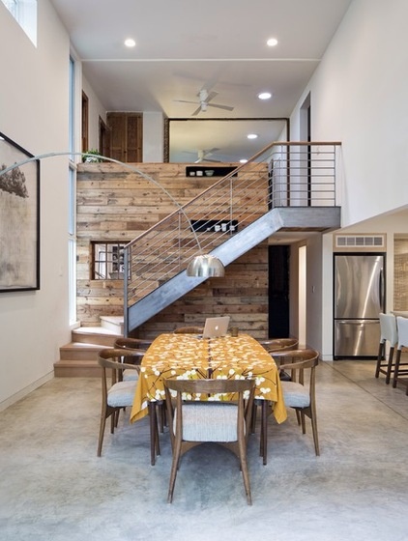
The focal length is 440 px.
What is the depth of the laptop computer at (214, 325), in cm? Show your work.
Edges: (203, 327), (228, 327)
True size ≈ 25.2 cm
Size in the image = 228 - 203 = 25 px
Distance from the camera = focal length × true size / size in the image = 440 × 25.2 / 25 = 443.5 cm
